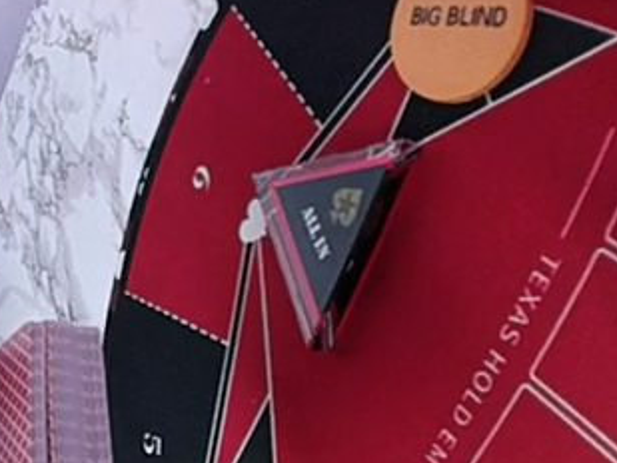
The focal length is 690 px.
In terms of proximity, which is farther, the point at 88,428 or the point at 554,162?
the point at 554,162

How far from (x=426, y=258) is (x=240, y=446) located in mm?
101

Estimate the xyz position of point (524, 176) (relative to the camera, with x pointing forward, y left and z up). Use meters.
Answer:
(0.172, -0.056, 0.014)

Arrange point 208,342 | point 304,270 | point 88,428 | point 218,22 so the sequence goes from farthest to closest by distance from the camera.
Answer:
point 218,22
point 208,342
point 304,270
point 88,428

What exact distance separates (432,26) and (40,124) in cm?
34.8

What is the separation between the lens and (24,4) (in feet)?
1.828

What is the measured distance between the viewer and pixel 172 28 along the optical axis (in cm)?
32.8

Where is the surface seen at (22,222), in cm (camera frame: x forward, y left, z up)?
(46.1, 20.2, 0.7)

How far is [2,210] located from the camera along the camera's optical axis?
501 mm

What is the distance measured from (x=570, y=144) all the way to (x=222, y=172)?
149mm

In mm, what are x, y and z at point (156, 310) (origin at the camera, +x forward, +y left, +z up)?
(298, 67, -35)

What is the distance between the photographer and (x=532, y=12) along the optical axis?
17.4cm

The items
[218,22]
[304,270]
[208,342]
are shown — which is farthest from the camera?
[218,22]

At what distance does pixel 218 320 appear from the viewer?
10.25 inches

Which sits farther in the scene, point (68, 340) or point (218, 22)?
point (218, 22)

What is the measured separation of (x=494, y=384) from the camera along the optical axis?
169mm

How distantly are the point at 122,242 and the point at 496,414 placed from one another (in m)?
0.219

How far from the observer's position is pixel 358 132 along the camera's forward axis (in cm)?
22.0

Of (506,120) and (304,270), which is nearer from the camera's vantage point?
(506,120)

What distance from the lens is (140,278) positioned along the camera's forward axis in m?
0.312

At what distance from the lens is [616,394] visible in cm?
14.4

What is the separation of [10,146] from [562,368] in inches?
18.67
